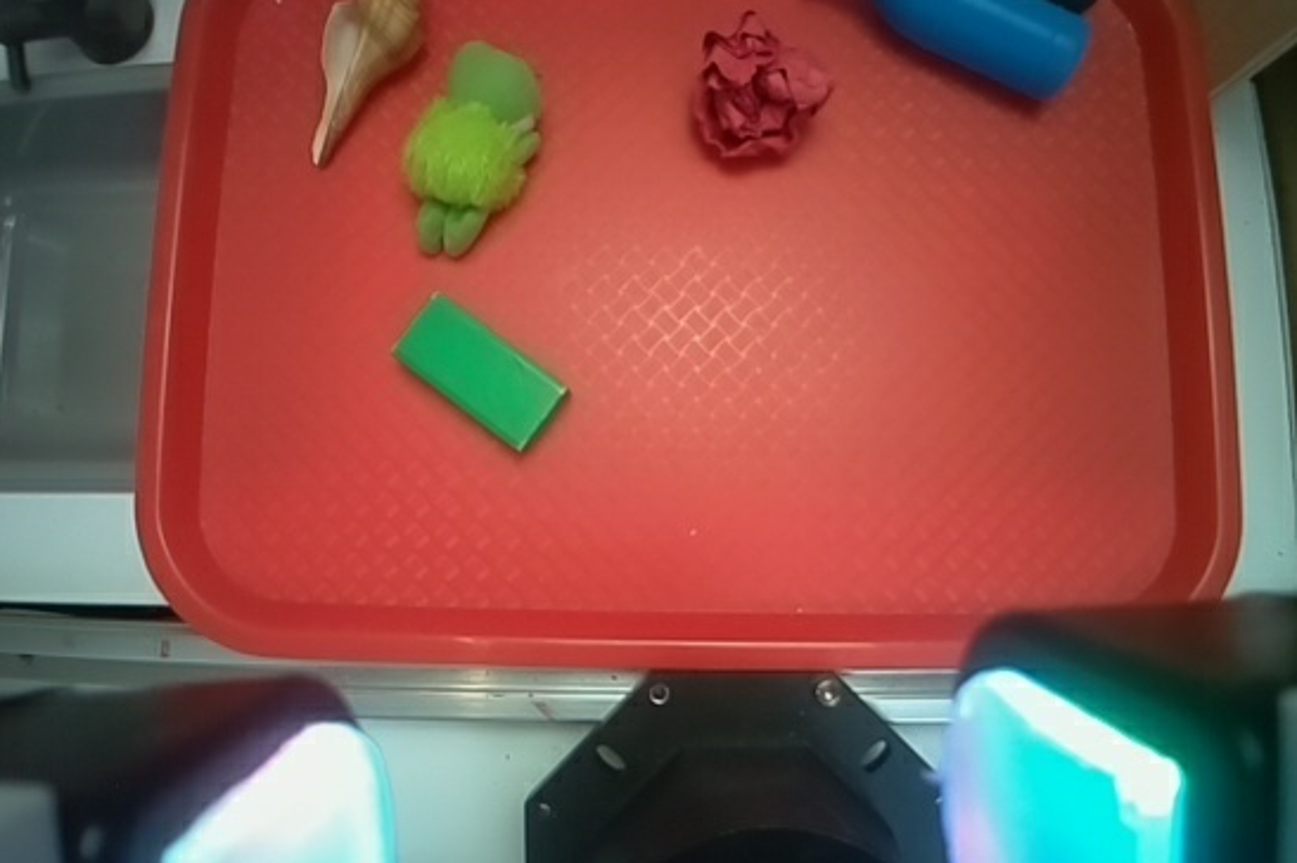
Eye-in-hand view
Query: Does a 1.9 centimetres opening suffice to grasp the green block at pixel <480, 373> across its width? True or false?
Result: False.
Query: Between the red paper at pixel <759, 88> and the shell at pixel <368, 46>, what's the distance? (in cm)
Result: 15.1 centimetres.
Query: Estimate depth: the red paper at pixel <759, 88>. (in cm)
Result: 29.0 centimetres.
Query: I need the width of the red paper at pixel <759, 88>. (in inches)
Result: 1.9 inches.
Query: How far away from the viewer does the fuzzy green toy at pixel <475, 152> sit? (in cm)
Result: 28.3 centimetres.
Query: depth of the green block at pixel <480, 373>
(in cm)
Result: 29.2 centimetres.
